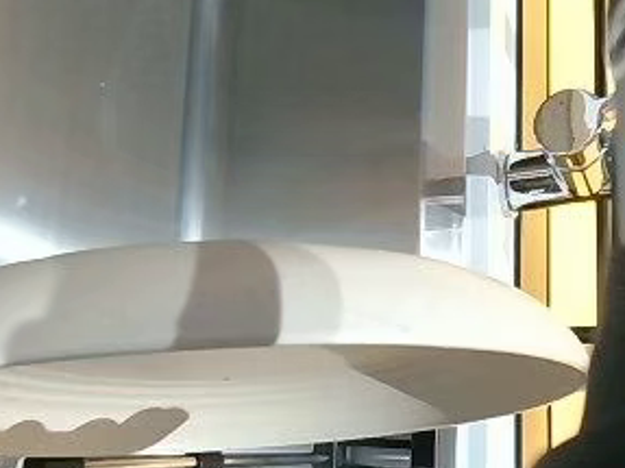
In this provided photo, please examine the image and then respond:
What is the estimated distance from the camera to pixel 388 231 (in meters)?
0.416

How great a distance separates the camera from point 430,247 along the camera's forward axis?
0.413 m

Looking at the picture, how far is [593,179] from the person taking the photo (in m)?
0.396

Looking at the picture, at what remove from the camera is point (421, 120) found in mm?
431

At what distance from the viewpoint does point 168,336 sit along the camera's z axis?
0.261ft

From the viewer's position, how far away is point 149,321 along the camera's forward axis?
8.1cm

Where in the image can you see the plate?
(205,347)

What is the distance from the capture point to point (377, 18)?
0.460 metres

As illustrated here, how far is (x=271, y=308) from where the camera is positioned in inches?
3.22
